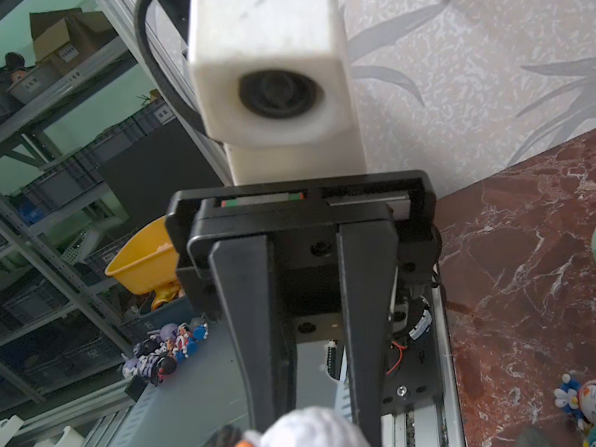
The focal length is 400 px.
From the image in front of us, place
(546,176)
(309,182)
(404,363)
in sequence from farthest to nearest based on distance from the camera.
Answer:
(546,176), (404,363), (309,182)

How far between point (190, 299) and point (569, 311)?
335 millimetres

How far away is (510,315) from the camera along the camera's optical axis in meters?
0.367

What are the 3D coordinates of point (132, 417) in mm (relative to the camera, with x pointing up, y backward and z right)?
(-267, -648, -232)

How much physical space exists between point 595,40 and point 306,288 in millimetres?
633

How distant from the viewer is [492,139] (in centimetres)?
62.7

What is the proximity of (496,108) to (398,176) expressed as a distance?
557mm

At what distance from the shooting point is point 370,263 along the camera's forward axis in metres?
0.129

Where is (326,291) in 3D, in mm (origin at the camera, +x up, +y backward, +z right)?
(-26, -164, 13)

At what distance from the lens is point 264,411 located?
11.3 cm

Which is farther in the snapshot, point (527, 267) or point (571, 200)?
point (571, 200)

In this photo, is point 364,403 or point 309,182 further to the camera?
point 309,182

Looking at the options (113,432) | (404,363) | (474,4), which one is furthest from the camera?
(113,432)

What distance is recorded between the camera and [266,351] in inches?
4.75

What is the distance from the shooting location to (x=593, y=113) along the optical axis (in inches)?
22.20

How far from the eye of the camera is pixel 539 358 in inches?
12.43

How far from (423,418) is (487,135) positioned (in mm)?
462

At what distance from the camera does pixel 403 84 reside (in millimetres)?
625

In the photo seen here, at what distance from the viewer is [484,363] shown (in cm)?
34.7

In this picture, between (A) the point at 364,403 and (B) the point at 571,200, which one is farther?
(B) the point at 571,200

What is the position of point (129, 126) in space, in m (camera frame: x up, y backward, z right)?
(0.439, -2.101, -0.780)
